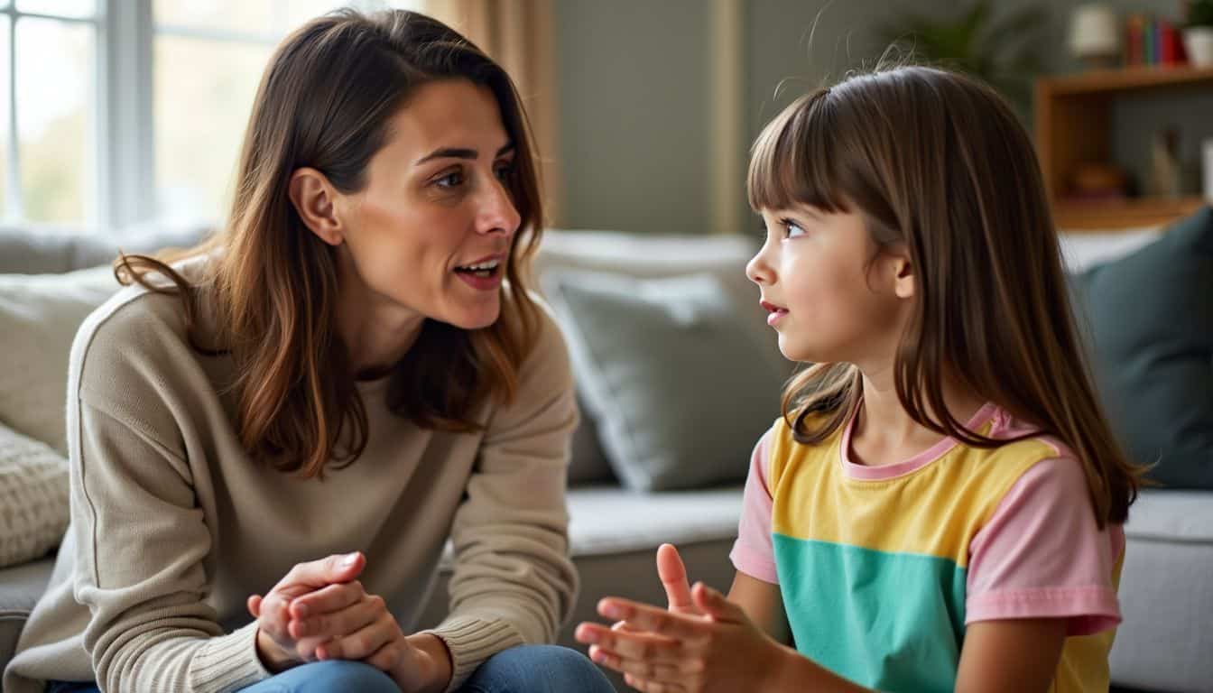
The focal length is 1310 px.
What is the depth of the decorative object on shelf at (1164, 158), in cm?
546.9
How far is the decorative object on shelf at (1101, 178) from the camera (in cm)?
552.7
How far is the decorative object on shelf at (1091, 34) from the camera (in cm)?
545.3
